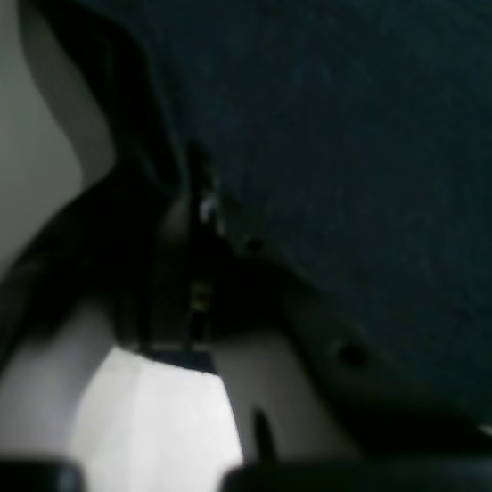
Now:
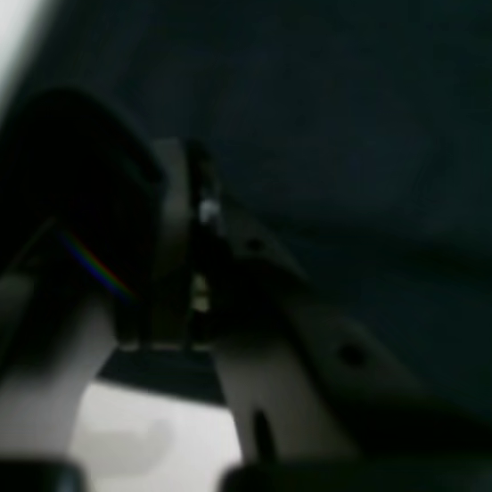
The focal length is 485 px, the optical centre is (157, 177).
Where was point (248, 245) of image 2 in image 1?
on the gripper
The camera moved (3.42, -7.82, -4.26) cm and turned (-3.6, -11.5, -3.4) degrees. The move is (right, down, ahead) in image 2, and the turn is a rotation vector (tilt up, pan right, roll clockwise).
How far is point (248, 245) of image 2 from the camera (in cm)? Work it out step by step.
Match in image 1: it moves with the camera, so can't triangulate
Depth: about 8.5 cm
